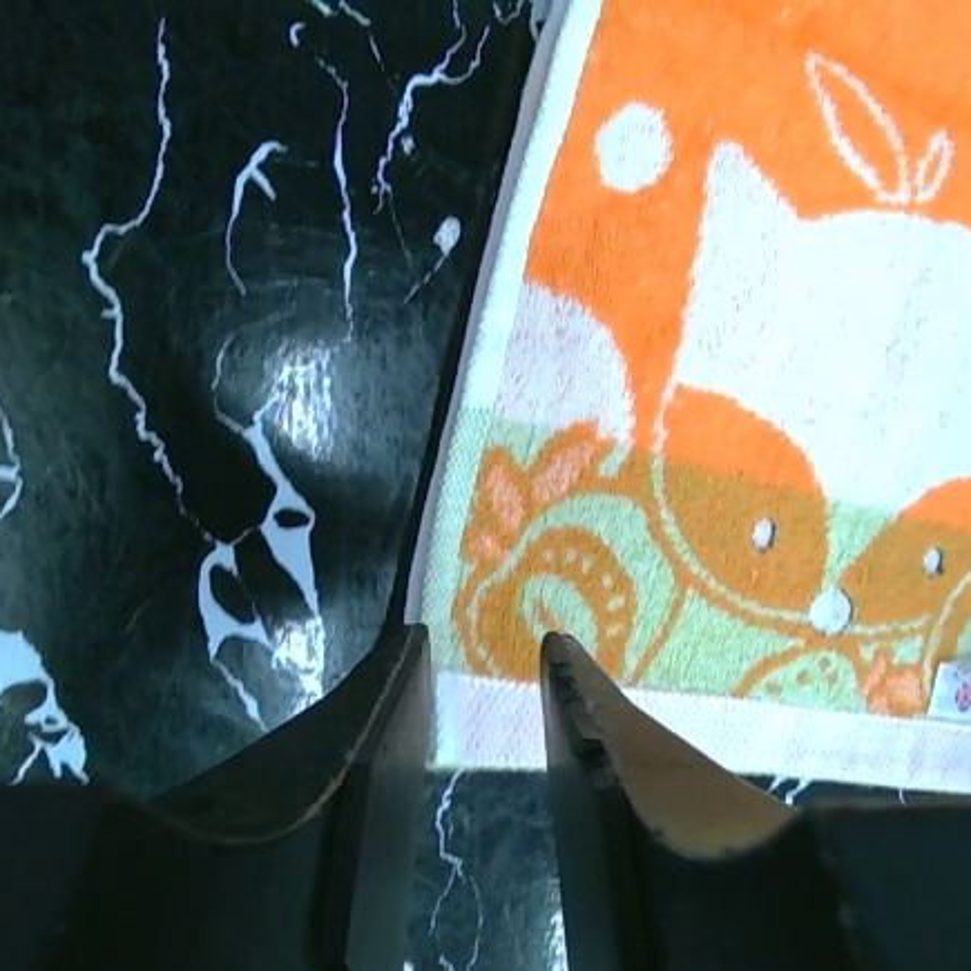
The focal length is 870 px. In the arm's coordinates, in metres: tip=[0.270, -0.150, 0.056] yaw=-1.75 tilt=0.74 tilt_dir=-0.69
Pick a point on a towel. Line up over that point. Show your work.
Towel: pixel (833, 391)
Spot straight below the gripper: (409, 593)
Offset right in the picture: about 0.111 m
Offset up in the picture: about 0.042 m
Picture right, in the arm's axes = (cos(yaw), sin(yaw)) = (cos(-1.75), sin(-1.75)) = (-0.178, -0.984)
Picture up, in the arm's axes = (-sin(yaw), cos(yaw)) = (0.984, -0.178)
Move = offset right * picture right + offset up * picture up = 0.111 * (-0.178, -0.984) + 0.042 * (0.984, -0.178) = (0.022, -0.117) m
Target = tip + move = (0.270, -0.150) + (0.022, -0.117) = (0.292, -0.267) m
Distance to move = sqrt(0.022^2 + (-0.117)^2) = 0.119 m
Lined up already (within 0.02 m)? 0.119 >= 0.02, so no
